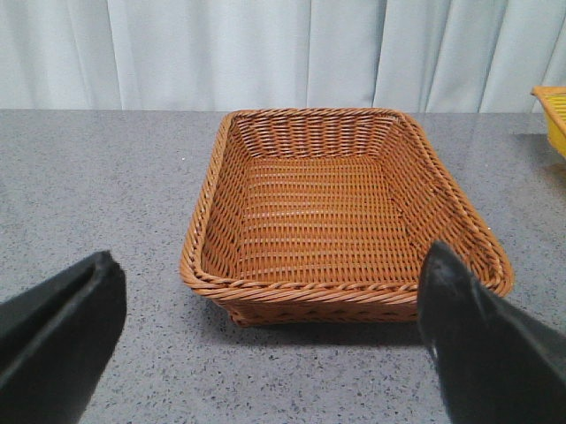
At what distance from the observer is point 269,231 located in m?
0.441

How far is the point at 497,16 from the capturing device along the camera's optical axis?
2.274ft

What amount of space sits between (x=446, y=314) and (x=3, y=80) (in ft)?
2.704

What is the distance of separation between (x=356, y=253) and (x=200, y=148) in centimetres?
31.0

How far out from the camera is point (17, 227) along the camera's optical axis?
0.460 meters

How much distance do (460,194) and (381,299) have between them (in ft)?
0.533

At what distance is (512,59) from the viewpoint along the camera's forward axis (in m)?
0.715

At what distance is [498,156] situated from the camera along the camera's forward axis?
0.620 metres

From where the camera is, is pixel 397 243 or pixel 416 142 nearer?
pixel 397 243

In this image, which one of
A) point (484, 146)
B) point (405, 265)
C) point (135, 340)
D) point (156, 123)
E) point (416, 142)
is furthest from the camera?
point (156, 123)

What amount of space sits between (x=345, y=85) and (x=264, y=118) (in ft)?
0.733

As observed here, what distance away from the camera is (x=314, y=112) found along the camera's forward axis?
568mm

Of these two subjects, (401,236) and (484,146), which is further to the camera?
(484,146)

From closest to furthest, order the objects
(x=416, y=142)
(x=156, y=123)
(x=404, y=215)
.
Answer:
(x=404, y=215) < (x=416, y=142) < (x=156, y=123)

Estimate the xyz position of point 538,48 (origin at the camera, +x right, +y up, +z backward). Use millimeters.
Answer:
(409, 232, -704)

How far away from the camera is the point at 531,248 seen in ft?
1.448

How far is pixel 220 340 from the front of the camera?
0.338m

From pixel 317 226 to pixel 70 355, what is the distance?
37.7 cm

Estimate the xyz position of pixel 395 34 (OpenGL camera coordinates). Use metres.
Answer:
(0.174, 0.245, -0.679)

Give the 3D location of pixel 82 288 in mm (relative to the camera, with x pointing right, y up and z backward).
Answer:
(-38, -18, -82)

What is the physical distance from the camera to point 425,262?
10.0cm

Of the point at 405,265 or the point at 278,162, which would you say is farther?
the point at 278,162

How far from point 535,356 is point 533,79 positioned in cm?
79.8
